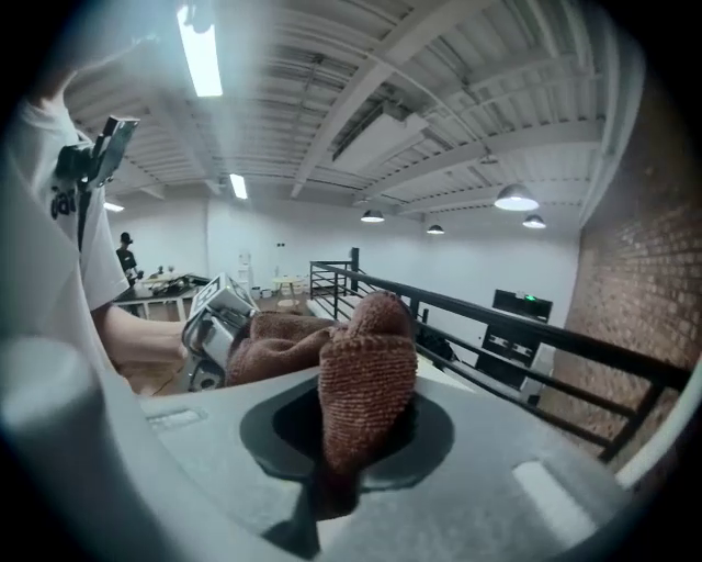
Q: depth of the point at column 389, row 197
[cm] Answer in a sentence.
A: In this image, the depth of the point at column 389, row 197 is roughly 486.1 centimeters.
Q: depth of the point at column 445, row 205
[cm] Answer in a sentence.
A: In this image, the depth of the point at column 445, row 205 is roughly 415.7 centimeters.
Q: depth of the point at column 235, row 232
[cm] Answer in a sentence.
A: In this image, the depth of the point at column 235, row 232 is roughly 360.2 centimeters.
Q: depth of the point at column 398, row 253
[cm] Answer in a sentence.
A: In this image, the depth of the point at column 398, row 253 is roughly 620.0 centimeters.
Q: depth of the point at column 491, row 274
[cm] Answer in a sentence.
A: In this image, the depth of the point at column 491, row 274 is roughly 439.6 centimeters.
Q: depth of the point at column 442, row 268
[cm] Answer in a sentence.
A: In this image, the depth of the point at column 442, row 268 is roughly 594.2 centimeters.
